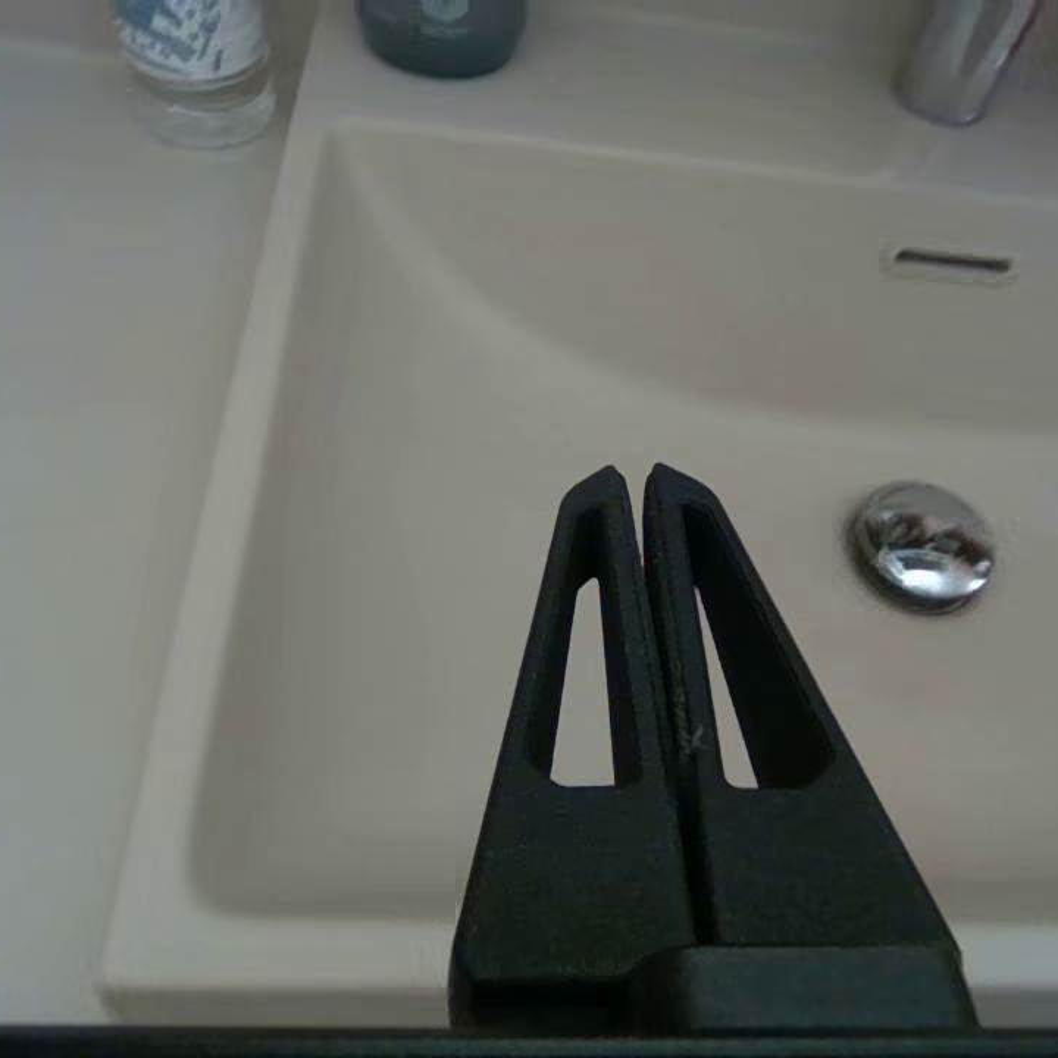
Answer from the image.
Input: Assuming the axes x forward, y right, z up, what is the location of the chrome drain plug in cm relative to the camera?
Output: [45.7, 17.8, 0.5]
